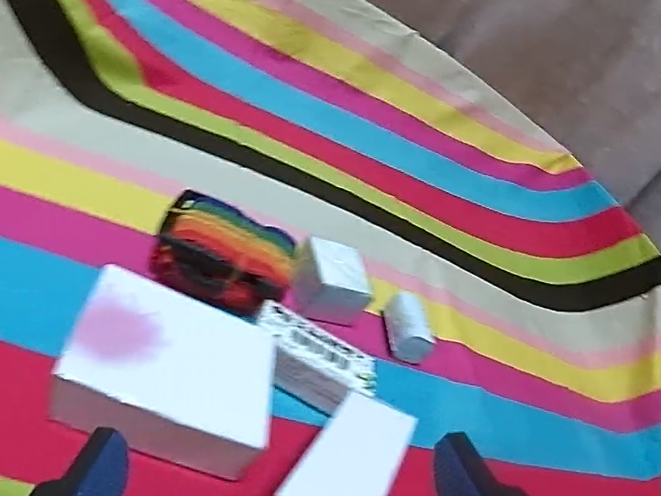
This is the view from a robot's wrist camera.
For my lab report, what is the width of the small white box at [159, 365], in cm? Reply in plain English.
The breadth of the small white box at [159, 365] is about 8.7 cm.

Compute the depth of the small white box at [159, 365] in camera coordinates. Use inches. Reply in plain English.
Along the camera's viewing axis, the small white box at [159, 365] is 7.5 in out.

